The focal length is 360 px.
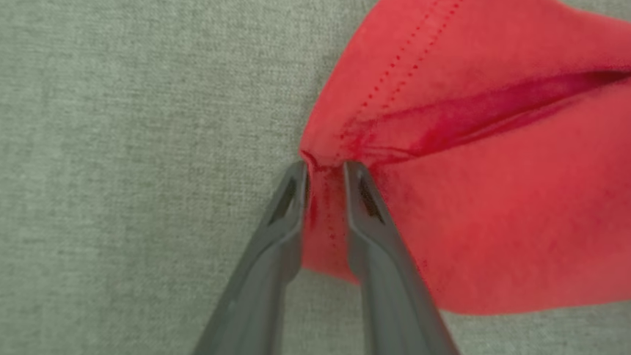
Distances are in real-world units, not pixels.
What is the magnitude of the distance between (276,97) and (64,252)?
0.07 meters

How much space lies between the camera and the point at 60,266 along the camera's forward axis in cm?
9.1

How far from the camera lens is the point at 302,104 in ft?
0.33

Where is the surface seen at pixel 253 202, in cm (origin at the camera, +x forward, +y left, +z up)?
(9.7, 1.7, -0.7)

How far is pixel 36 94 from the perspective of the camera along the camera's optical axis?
9.2 cm

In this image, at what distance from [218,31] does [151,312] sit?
0.08 m

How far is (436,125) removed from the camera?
0.331ft

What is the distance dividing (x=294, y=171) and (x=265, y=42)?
0.131ft

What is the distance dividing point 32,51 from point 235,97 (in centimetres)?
5.7

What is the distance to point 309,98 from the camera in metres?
0.10

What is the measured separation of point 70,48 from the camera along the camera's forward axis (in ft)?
0.31

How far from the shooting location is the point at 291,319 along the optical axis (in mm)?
98

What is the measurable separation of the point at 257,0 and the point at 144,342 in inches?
3.85

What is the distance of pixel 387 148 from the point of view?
3.99 inches

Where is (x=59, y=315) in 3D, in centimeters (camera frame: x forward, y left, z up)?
(9.1, 6.3, -3.4)

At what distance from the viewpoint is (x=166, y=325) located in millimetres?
94

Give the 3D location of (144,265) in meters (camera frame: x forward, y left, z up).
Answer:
(0.094, 0.043, -0.022)
